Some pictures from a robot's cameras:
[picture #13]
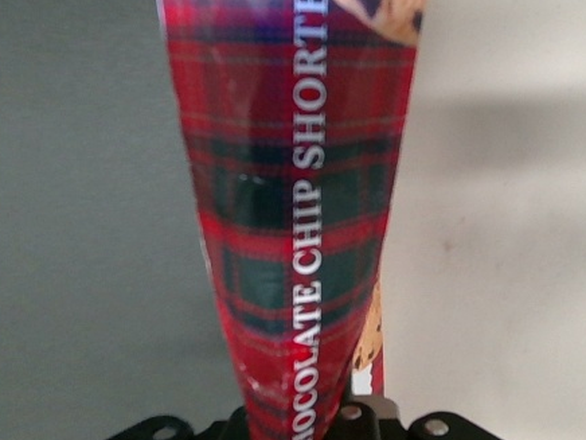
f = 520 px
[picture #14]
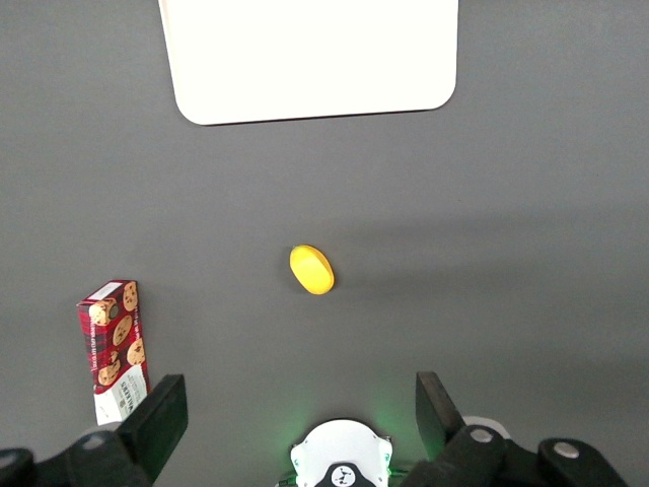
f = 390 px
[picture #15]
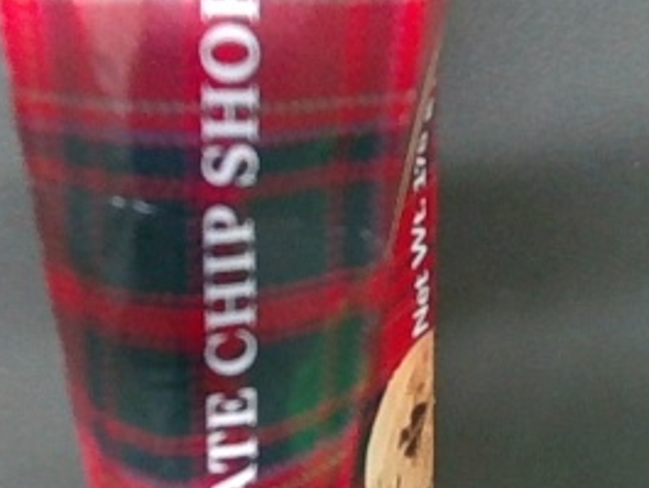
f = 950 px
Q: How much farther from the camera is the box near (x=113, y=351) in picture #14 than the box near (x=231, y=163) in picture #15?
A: 49.8 cm
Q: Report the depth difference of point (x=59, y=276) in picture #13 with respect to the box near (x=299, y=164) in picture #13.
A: 17.4 cm
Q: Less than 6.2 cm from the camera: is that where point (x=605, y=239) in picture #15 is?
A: No
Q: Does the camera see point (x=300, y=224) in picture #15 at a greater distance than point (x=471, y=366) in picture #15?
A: No
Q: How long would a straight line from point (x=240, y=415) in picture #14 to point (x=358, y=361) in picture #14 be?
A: 23.2 cm
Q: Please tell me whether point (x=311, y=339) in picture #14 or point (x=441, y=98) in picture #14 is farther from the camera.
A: Point (x=311, y=339) in picture #14
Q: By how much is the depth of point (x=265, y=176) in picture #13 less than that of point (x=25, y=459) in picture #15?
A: 10.1 cm
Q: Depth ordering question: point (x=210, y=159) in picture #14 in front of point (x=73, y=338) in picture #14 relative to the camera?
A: Yes
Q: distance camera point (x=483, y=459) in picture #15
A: 16.7 cm
